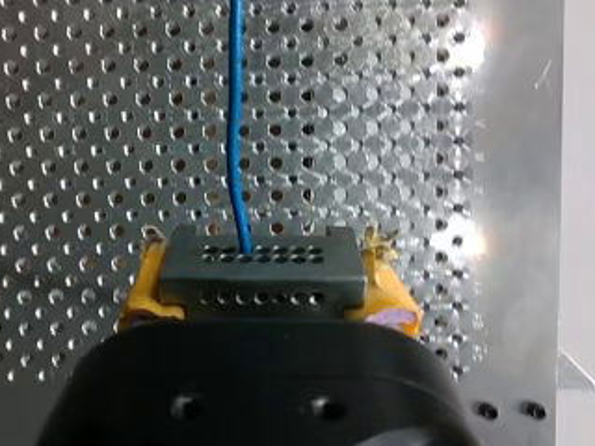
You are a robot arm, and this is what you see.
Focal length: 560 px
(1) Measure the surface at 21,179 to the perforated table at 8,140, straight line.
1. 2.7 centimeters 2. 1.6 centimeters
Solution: 1
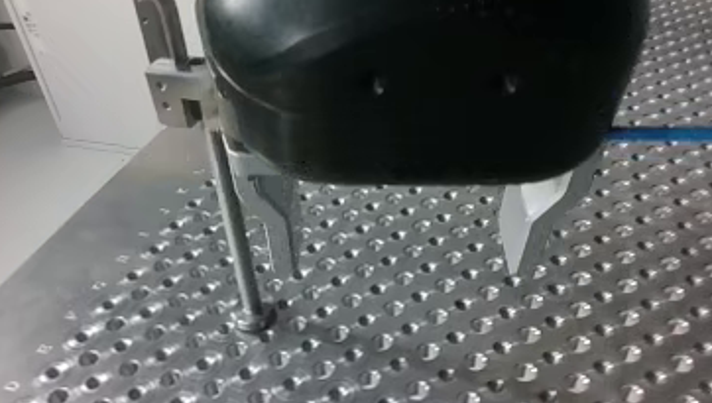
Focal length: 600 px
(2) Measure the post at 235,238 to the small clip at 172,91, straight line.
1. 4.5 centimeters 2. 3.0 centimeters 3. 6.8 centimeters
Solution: 3
